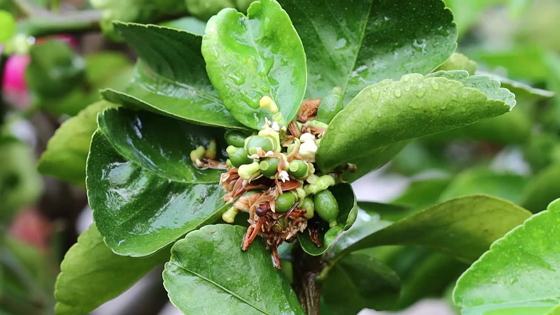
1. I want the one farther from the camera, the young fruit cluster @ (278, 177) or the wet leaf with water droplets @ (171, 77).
the wet leaf with water droplets
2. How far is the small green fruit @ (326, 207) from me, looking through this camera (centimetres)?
around 27.6 cm
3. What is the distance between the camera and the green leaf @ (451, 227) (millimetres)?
around 316 mm
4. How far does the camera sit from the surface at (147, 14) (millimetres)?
around 383 mm
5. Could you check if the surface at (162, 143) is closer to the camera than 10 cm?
no
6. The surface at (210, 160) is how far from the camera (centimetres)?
around 30.8 cm
